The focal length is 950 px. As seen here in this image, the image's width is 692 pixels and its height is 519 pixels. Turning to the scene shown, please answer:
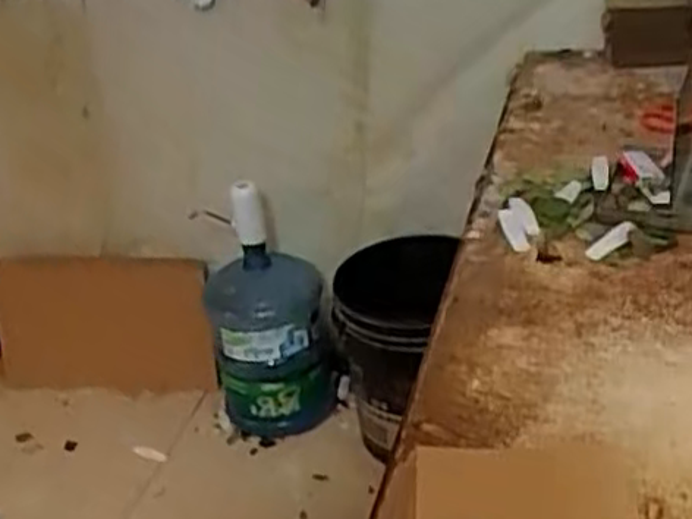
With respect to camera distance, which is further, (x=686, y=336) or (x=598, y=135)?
(x=598, y=135)

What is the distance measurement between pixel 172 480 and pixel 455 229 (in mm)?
836

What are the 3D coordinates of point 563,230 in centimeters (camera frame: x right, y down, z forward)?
(27.3, -3.6, 118.3)

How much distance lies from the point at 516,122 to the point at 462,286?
425 mm

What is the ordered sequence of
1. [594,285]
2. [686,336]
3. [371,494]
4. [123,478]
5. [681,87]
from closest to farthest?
[686,336]
[594,285]
[681,87]
[371,494]
[123,478]

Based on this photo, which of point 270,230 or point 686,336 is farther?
point 270,230

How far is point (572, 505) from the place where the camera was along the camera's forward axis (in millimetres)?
823

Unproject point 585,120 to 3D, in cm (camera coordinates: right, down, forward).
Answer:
(37.1, -21.4, 146.1)

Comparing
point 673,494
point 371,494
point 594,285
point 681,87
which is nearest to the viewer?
point 673,494

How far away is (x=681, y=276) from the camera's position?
1073 millimetres

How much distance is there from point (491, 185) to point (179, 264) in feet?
3.445

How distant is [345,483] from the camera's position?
1.862 meters

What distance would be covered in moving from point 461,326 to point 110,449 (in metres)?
1.342

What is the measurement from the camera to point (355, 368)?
192.4cm

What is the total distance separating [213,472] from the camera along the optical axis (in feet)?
6.704

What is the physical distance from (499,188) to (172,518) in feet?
3.840

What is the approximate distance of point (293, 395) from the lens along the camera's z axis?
1.950 m

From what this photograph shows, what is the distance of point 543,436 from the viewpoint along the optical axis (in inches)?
34.83

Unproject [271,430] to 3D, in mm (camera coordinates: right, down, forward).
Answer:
(-157, 362, 2007)

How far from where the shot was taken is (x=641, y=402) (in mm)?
913

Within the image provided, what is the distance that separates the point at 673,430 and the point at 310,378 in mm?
1159

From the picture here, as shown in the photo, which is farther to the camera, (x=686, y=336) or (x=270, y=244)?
(x=270, y=244)

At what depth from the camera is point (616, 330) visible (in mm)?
997
